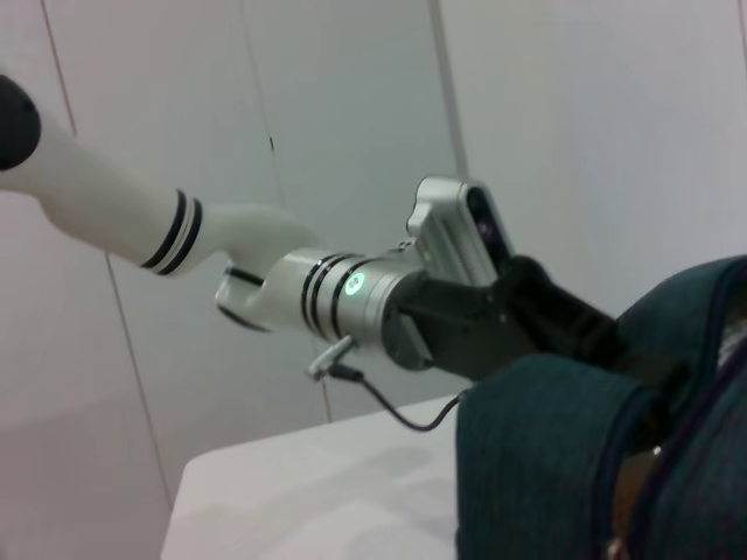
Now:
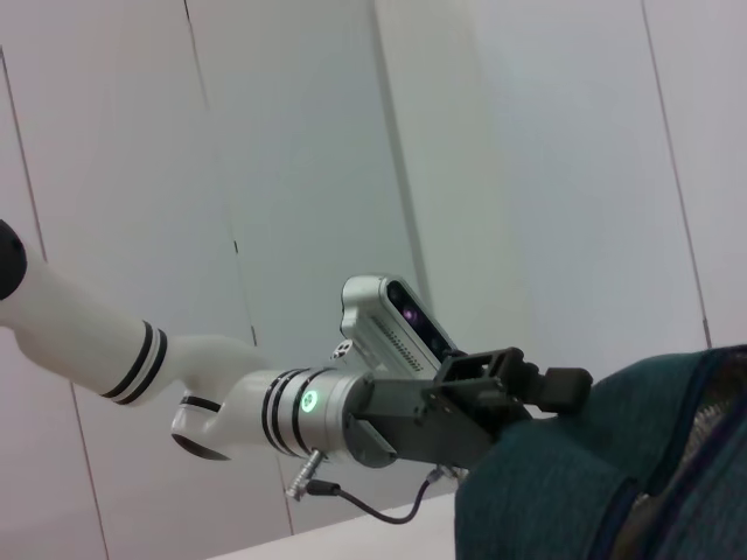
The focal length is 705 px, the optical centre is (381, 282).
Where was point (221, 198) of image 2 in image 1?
[254, 85]
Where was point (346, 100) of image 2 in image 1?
out of view
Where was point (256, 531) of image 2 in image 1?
[294, 418]
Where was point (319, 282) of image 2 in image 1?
[356, 175]
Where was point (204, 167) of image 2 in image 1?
[237, 51]
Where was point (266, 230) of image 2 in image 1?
[302, 119]
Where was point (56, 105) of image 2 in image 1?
out of view
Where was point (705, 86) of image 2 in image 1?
out of view
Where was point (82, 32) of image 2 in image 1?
out of view
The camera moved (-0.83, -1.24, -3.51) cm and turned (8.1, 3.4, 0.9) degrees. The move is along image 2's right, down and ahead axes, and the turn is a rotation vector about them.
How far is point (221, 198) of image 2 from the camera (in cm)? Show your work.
In image 1: (254, 85)
Lens distortion: small
Corrected for the turn = (254, 85) rotated by (-8.1, -3.4, -0.9) degrees = (212, 190)
Parallax in x = 212 - 221 = -9 px, too small to triangulate
Estimated depth ≈ 152.7 cm
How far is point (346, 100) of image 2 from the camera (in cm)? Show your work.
In image 1: out of view, so can't triangulate
Estimated depth ≈ 153.6 cm
